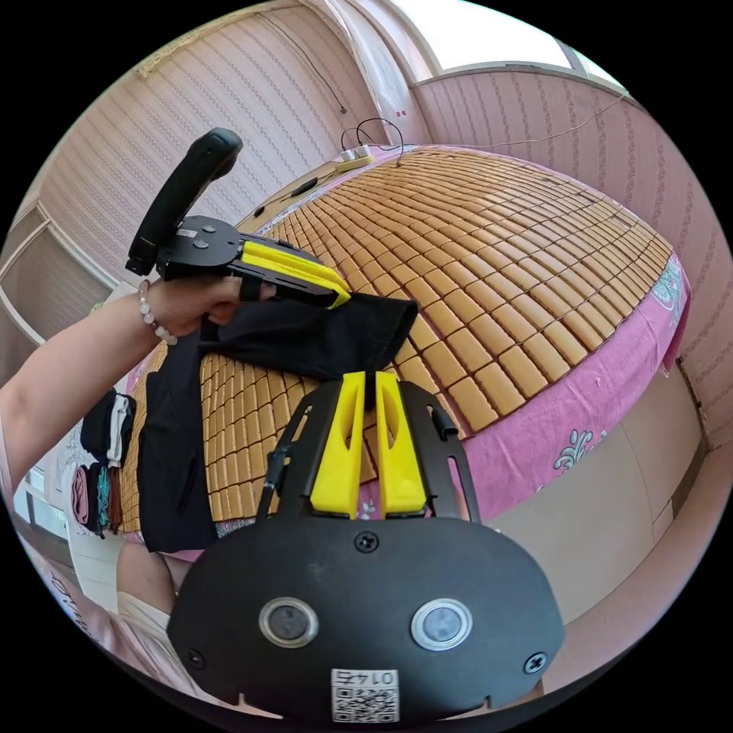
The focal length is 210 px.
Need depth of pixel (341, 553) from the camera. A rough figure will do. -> I'd estimate 4 cm.
